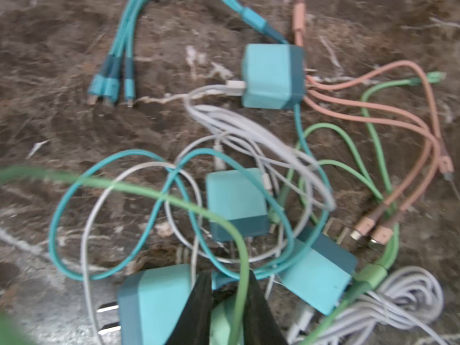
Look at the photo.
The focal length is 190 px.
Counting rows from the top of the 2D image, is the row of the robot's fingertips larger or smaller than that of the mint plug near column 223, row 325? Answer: Smaller.
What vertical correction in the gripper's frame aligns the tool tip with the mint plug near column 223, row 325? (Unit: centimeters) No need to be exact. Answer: 5 cm down.
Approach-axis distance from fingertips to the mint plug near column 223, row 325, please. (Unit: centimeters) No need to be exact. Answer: 1 cm forward.
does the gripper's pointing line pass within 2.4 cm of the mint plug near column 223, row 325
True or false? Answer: false
